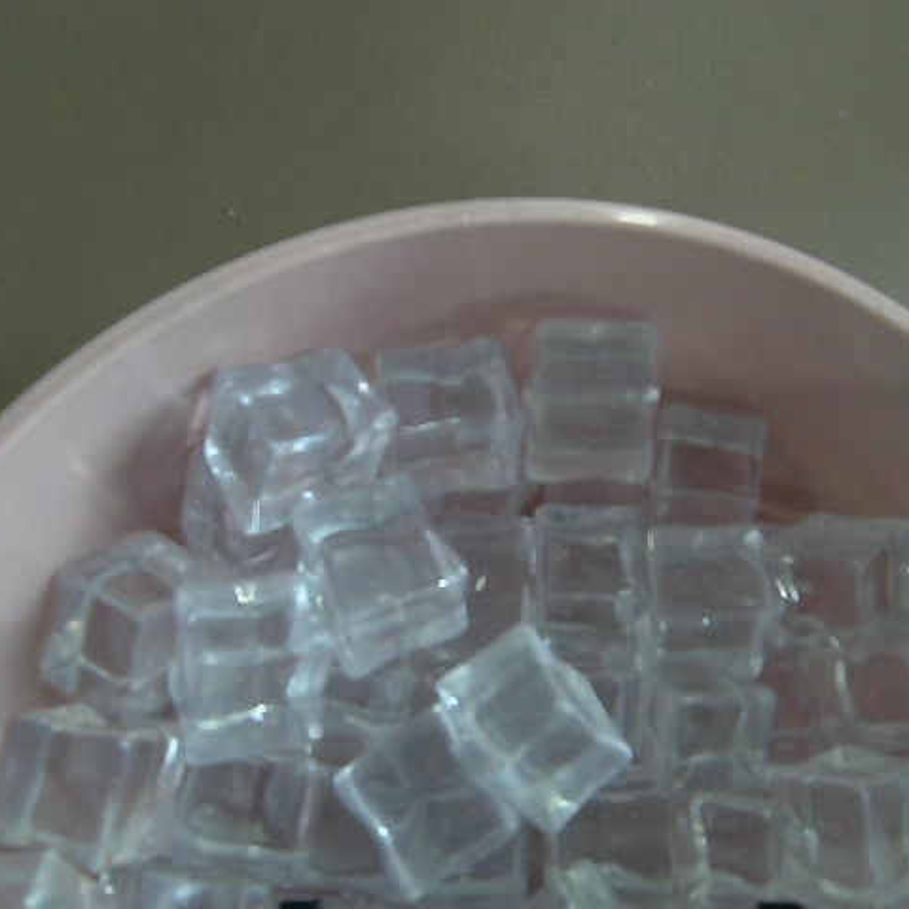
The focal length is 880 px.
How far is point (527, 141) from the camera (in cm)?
22.9
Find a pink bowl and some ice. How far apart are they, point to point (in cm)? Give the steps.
Pink bowl: pixel (891, 425), depth ≈ 14.7 cm
Ice: pixel (84, 786), depth ≈ 14.1 cm
Offset across the image ≈ 14.5 cm
Depth offset = 14.7 - 14.1 = 0.6 cm
Straight-line distance = sqrt(offset across the image^2 + depth offset^2) = sqrt(14.5^2 + 0.6^2) = 14.5 cm
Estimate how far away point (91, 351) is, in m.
0.11
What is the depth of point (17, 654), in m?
0.14
